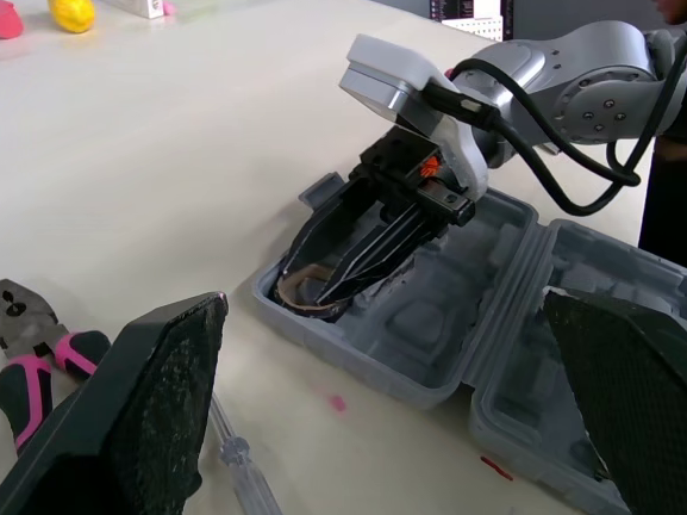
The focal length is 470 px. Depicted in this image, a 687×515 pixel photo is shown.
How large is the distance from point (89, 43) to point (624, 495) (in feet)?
1.997

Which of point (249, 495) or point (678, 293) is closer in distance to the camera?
point (249, 495)

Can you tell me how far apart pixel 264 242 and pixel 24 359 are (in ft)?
0.451

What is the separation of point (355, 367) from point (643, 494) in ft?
0.533

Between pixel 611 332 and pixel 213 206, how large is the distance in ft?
0.911

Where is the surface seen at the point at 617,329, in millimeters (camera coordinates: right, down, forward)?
(43, 11, 74)

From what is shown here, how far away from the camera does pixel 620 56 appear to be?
0.238 metres

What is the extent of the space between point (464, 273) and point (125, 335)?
0.786 ft

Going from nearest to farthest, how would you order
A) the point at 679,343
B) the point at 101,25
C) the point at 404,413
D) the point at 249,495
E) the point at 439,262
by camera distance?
1. the point at 679,343
2. the point at 249,495
3. the point at 404,413
4. the point at 439,262
5. the point at 101,25

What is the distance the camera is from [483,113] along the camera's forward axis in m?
0.191

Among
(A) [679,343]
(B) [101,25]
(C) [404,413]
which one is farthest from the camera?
(B) [101,25]

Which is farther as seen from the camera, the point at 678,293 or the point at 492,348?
the point at 678,293

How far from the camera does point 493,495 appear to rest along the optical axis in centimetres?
19.6

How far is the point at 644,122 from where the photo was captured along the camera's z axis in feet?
0.794

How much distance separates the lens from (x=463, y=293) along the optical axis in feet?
0.898

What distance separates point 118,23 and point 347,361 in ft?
1.831

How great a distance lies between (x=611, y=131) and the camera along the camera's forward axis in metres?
0.253

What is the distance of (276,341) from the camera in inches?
9.45

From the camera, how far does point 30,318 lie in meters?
0.220

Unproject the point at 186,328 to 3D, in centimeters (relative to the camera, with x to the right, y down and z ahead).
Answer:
(-2.7, 1.2, 8.0)

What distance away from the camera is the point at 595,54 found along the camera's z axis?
0.804 feet

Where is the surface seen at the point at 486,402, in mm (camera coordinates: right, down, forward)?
(64, 64, 208)

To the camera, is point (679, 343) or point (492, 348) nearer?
point (679, 343)
